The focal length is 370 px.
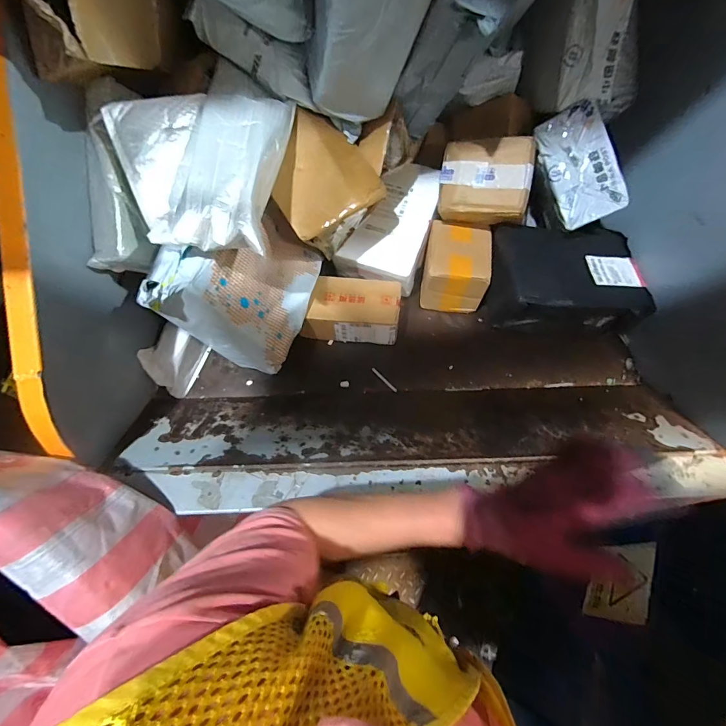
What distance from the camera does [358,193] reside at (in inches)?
25.19

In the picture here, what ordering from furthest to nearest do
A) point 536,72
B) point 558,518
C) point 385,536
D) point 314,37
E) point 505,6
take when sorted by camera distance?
point 536,72
point 314,37
point 505,6
point 385,536
point 558,518

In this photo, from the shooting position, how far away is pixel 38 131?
49.0 cm

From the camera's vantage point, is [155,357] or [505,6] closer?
[505,6]

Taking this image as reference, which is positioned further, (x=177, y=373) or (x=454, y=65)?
(x=177, y=373)

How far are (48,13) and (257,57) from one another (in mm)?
283

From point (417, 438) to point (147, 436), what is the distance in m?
0.463

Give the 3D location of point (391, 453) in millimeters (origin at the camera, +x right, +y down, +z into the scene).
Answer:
(45, 146, 590)

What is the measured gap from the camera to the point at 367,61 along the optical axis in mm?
523

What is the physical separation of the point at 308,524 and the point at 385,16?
0.608m

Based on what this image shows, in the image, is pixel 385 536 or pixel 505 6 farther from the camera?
pixel 505 6

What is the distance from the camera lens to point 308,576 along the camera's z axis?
30.9cm

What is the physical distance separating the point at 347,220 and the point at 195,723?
25.51 inches

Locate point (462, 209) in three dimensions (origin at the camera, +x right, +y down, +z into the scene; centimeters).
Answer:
(19.6, -30.1, 72.8)

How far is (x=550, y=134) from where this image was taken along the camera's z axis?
2.288 ft

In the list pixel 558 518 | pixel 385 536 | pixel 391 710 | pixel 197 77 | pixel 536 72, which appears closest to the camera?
pixel 391 710

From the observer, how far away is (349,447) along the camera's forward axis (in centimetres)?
60.1

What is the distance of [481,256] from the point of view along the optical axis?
0.752m

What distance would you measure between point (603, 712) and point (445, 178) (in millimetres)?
1001

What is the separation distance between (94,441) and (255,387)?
316 millimetres

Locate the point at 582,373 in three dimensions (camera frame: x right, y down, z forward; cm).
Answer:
(45.2, 2.3, 75.6)

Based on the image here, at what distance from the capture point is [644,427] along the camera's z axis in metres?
0.630

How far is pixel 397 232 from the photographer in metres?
0.777
